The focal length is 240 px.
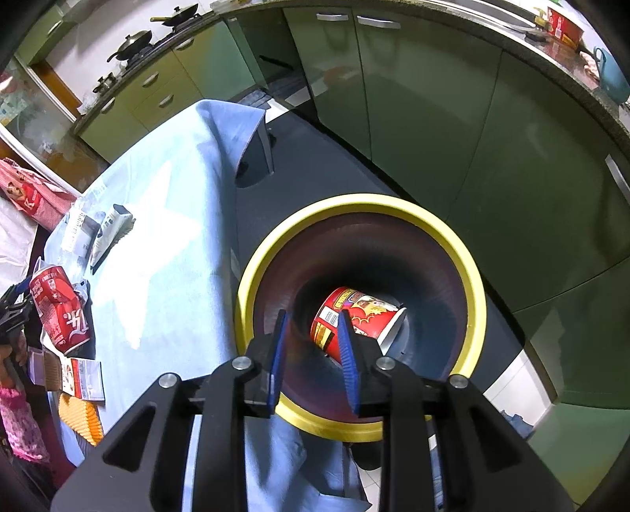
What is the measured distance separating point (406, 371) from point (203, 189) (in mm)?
249

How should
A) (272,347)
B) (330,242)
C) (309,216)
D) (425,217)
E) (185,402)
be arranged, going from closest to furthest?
(185,402), (272,347), (425,217), (309,216), (330,242)

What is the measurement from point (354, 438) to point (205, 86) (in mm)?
1967

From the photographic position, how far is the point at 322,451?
0.926ft

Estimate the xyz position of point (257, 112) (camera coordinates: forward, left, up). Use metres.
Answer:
(0.370, 0.101, 0.257)

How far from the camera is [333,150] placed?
1156 mm

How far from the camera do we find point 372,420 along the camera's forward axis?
0.574 feet

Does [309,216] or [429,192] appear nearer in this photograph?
[309,216]

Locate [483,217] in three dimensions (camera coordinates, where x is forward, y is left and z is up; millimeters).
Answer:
(558, -474, 110)

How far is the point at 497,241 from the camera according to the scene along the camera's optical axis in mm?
554

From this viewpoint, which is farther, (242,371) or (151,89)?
(151,89)

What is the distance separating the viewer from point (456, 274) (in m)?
0.207

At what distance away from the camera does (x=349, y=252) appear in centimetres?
29.0

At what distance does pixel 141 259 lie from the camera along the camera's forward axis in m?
0.225

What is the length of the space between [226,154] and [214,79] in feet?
5.218

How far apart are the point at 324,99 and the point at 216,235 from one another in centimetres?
98.7

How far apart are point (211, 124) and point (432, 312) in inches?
15.48

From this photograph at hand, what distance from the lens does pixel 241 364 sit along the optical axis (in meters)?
0.075

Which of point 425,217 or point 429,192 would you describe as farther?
point 429,192

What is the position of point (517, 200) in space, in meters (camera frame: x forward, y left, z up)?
(0.400, -0.464, 0.127)

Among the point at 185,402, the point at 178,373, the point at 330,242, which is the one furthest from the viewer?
the point at 330,242

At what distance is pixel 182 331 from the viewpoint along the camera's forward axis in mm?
181

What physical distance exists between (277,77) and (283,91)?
0.108 m
